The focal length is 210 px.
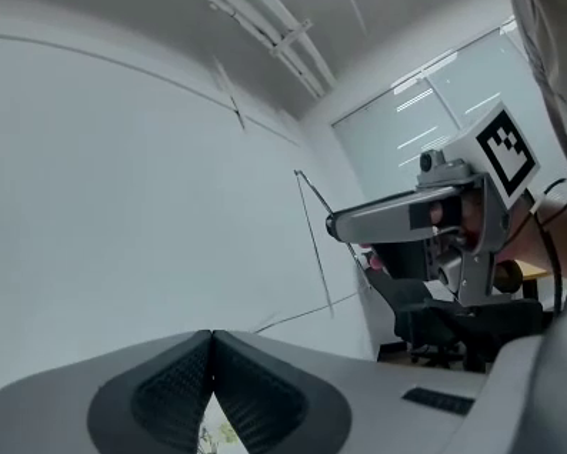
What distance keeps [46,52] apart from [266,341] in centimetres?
99.3

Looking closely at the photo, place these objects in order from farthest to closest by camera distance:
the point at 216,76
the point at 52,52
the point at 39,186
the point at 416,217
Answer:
the point at 216,76 → the point at 52,52 → the point at 39,186 → the point at 416,217

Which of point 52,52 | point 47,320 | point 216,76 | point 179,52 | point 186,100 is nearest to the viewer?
point 47,320

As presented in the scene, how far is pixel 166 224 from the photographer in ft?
1.735

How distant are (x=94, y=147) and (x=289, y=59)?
1.739 m

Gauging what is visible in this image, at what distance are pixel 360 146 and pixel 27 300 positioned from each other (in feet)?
7.666

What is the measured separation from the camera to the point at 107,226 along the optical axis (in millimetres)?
381

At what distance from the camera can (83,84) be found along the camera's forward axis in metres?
0.412

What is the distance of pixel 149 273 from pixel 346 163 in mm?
2003

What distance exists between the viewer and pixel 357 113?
1.993 meters

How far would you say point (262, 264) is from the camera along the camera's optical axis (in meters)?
0.826

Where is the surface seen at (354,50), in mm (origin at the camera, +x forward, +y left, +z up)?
(1916, -846, 1766)

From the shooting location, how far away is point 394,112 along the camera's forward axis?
6.110ft

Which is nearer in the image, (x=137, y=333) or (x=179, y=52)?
(x=137, y=333)

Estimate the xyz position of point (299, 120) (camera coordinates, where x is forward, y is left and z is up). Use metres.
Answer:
(2.182, -0.205, 1.103)

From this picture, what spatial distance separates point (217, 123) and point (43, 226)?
0.933m

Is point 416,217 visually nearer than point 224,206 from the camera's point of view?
Yes

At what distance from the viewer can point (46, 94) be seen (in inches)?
11.66

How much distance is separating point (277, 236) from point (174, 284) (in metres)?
0.594

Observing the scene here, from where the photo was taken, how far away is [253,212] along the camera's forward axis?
927 mm

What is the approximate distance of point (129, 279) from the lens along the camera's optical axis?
38.5cm

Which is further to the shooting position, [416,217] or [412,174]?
[412,174]

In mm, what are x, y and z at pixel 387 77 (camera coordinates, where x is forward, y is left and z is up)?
(1834, -1066, 1368)
